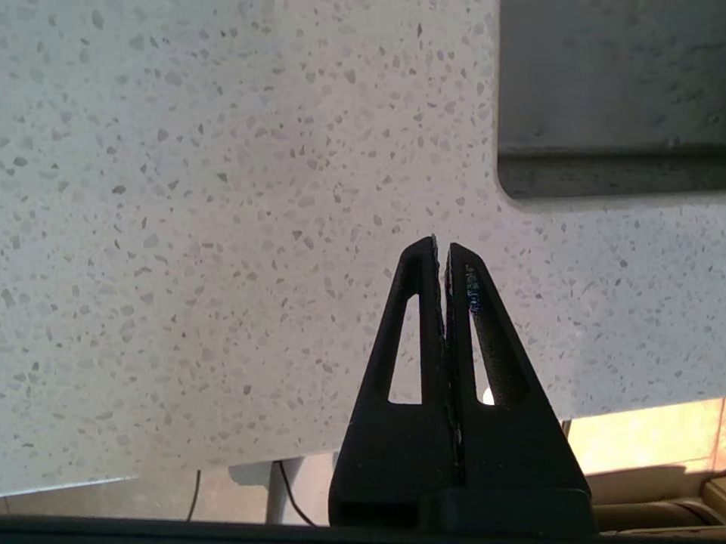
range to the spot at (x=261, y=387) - 19.5 centimetres
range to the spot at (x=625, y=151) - 23.9 centimetres
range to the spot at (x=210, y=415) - 19.5 centimetres
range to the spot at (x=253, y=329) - 19.1 centimetres
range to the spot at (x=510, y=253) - 20.1 centimetres
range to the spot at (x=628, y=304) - 21.8 centimetres
